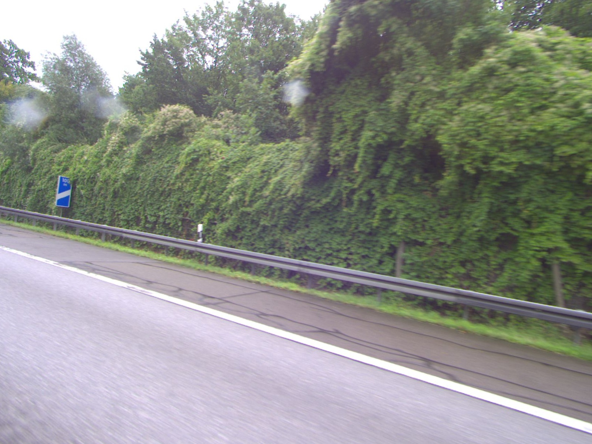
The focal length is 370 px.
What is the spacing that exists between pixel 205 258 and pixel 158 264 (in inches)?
152

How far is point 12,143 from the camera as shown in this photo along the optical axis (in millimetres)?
20835

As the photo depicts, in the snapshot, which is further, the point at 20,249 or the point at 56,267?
the point at 20,249

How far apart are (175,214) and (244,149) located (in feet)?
13.6

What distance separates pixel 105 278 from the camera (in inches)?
302

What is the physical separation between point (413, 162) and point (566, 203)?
3.49 metres

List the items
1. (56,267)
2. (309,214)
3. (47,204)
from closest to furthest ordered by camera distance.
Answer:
(56,267), (309,214), (47,204)

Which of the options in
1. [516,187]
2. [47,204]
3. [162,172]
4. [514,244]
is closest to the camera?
[516,187]

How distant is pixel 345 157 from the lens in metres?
10.3

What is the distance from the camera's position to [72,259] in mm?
9552

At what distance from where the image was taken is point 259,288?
924cm

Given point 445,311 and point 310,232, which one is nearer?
point 445,311

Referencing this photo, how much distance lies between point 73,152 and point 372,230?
56.4ft

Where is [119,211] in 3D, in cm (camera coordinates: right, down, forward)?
(-847, -49, 1734)

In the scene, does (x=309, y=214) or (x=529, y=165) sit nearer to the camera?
(x=529, y=165)

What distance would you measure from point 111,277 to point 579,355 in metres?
9.20

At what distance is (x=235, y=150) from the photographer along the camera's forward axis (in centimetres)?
1427

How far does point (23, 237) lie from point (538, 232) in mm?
16057

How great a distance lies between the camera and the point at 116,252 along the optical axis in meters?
12.4

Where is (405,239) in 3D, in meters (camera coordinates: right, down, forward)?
(3.05, 0.47, 10.26)

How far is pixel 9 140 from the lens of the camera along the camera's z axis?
20.8m

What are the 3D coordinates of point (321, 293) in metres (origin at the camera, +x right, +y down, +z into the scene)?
(0.68, 1.81, 9.60)

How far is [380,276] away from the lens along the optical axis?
8966 millimetres
